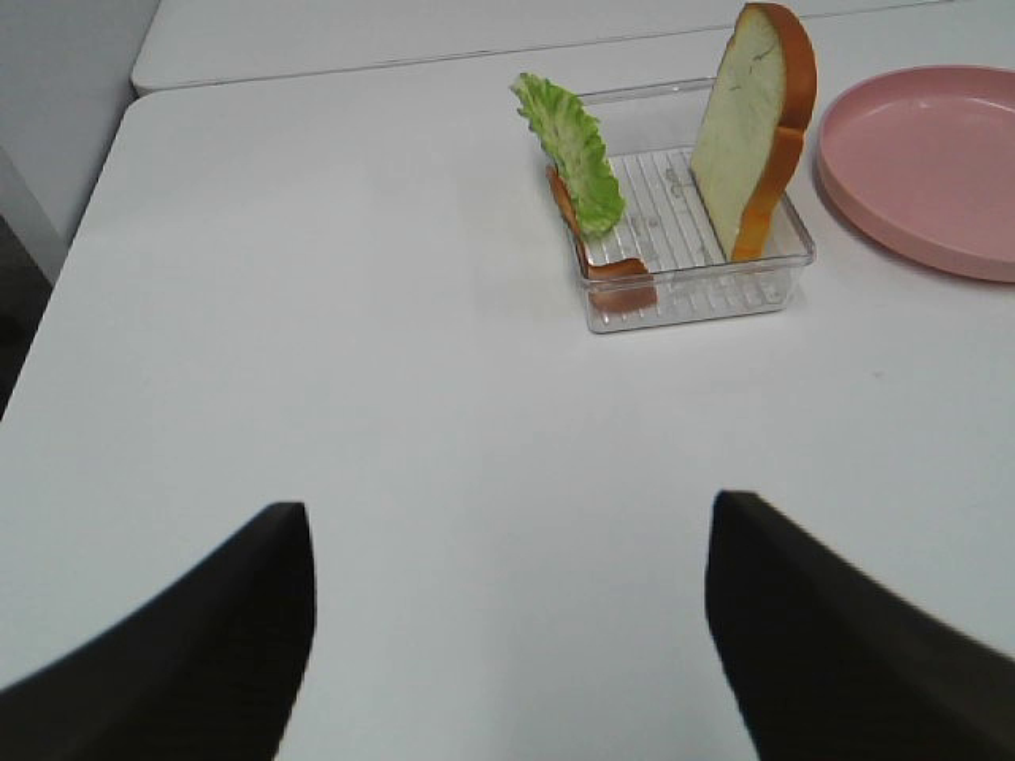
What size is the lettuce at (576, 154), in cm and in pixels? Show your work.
Actual size ≈ 11.0 cm
Edges: (538, 77), (614, 229)
Apparent size = √((614 − 538)² + (229 − 77)²) = 170 px
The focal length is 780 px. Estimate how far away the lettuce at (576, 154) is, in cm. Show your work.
Depth = focal length × actual size ÷ apparent size = 780 × 11.0 ÷ 170 = 50.5 cm
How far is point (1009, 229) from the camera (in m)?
0.502
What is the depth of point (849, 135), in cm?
56.6
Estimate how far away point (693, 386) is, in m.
0.445
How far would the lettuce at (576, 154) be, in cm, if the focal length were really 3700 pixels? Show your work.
Depth = focal length × actual size ÷ apparent size = 3700 × 11.0 ÷ 170 = 239.4 cm
